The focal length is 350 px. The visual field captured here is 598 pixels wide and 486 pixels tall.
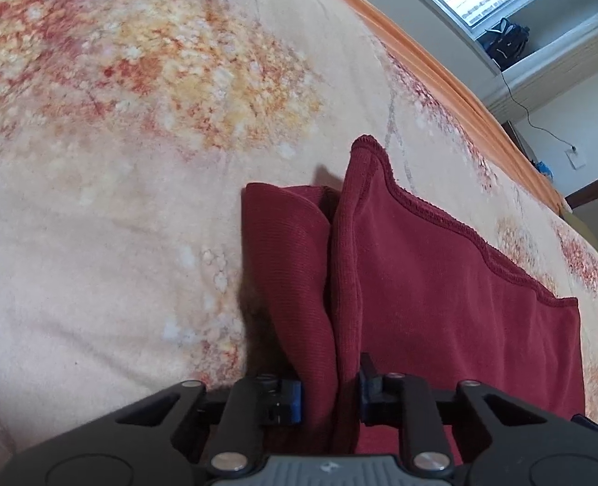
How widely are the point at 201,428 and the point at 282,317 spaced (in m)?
0.051

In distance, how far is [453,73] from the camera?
2256mm

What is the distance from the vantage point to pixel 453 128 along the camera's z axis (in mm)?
317

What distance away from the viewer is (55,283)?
0.305 feet

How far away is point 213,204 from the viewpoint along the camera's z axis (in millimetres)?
140

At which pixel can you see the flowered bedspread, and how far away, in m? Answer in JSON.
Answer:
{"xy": [118, 142], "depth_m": 0.120}

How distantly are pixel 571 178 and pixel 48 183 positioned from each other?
258.6cm

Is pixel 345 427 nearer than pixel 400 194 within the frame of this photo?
Yes

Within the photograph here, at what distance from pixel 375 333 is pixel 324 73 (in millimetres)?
183

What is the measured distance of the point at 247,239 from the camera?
0.477 ft

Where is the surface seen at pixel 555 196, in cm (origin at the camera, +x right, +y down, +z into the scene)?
(139.5, -29.9, 150.6)

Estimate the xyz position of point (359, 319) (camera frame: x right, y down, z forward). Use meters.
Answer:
(0.023, 0.030, 0.130)

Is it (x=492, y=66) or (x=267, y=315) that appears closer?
(x=267, y=315)

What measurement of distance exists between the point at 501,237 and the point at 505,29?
2.987 m

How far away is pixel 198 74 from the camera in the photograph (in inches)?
6.04

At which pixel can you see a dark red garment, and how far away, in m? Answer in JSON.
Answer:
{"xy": [442, 300], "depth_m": 0.190}

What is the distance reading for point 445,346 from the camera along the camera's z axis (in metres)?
0.171

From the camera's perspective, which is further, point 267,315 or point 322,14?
point 322,14

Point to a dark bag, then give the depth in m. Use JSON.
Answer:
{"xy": [507, 41], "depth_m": 2.172}

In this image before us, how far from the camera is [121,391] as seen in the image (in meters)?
0.095
